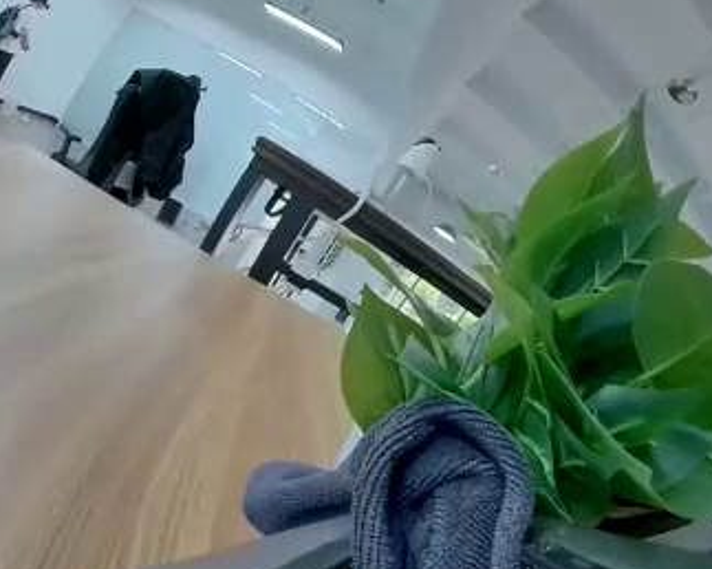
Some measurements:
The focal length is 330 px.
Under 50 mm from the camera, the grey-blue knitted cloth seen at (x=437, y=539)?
No.

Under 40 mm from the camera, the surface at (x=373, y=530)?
No.

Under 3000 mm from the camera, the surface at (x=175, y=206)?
No.

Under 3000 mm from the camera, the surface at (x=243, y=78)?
No.

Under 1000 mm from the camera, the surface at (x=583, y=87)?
No.

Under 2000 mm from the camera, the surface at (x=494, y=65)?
No.

